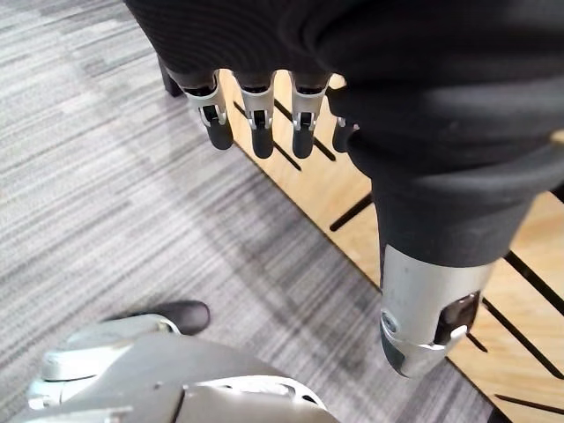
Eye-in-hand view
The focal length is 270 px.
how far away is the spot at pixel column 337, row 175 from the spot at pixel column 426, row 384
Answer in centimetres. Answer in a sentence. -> The estimated distance from the spot at pixel column 337, row 175 to the spot at pixel column 426, row 384 is 49.6 cm.
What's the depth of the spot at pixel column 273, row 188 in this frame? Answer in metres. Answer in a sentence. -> Seen from the camera, the spot at pixel column 273, row 188 lies at a depth of 0.671 m.
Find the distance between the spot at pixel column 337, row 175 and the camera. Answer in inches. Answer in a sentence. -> The range from the camera to the spot at pixel column 337, row 175 is 16.6 in.
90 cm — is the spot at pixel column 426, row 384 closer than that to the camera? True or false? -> true
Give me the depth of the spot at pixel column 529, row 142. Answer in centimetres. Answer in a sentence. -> The z-distance from the camera to the spot at pixel column 529, row 142 is 5.0 cm.
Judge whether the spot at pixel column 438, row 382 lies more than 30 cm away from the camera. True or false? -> true
